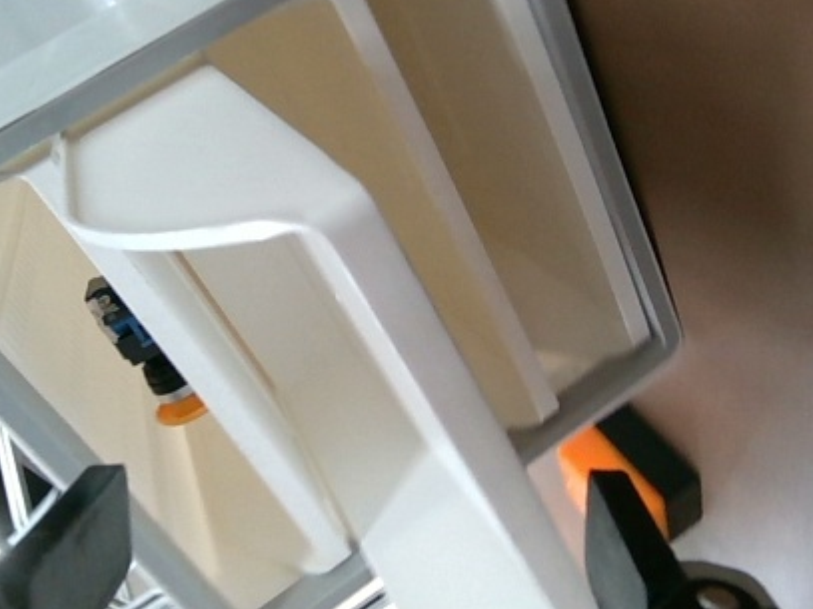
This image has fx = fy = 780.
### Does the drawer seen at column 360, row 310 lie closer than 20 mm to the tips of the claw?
no

